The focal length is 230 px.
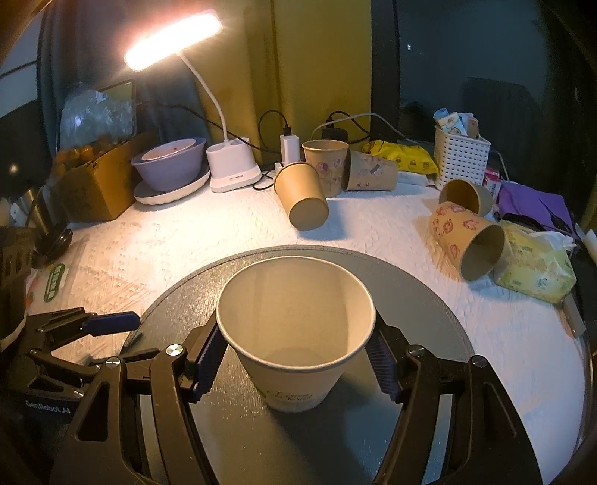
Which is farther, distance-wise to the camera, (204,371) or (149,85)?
(149,85)

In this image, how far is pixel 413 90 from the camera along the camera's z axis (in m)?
0.381

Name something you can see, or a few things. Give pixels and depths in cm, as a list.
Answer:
- white embossed tablecloth (149, 243): 29.4 cm
- white plate (180, 194): 38.2 cm
- lit white desk lamp (231, 164): 42.4 cm
- white slotted plastic basket (461, 157): 31.0 cm

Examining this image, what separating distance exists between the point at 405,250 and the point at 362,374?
16.3cm

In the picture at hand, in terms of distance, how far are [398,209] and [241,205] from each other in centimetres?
24.8

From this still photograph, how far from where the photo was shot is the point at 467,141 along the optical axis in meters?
0.289

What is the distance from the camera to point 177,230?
1.038 feet

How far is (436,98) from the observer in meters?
0.385

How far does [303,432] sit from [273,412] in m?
0.025

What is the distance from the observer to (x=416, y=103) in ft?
1.320

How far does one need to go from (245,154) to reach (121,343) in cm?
38.8

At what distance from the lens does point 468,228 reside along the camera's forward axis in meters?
0.180

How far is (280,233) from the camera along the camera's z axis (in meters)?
0.298

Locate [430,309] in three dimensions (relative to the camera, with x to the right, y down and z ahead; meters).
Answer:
(0.124, 0.060, 0.181)

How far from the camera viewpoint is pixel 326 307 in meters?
0.122

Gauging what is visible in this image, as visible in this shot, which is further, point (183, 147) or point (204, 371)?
point (183, 147)

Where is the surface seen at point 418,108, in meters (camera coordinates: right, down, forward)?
(0.282, -0.314, 0.410)
